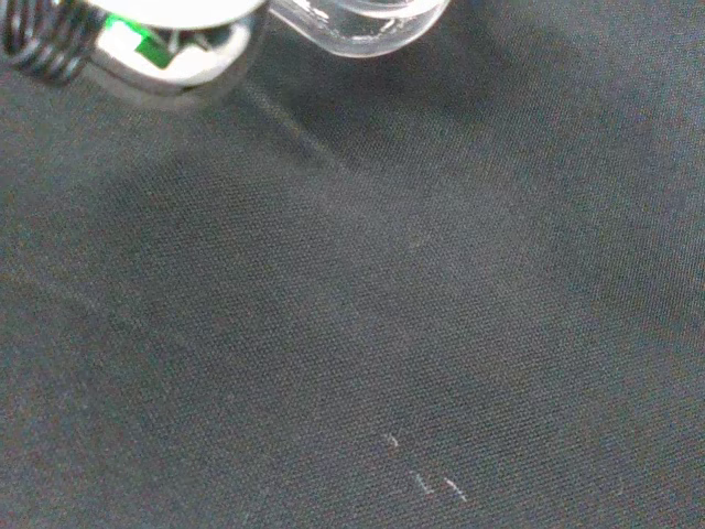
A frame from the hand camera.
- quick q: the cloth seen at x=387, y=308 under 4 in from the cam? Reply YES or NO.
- NO
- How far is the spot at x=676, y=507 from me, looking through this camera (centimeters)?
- The spot at x=676, y=507 sits about 13.9 cm away.
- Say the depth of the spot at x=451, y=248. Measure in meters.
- Its depth is about 0.148 m.
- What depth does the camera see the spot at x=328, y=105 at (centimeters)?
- Approximately 15.3 cm.
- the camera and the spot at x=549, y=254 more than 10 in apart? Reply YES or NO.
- NO
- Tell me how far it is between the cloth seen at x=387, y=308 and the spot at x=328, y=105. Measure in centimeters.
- roughly 4.9 cm
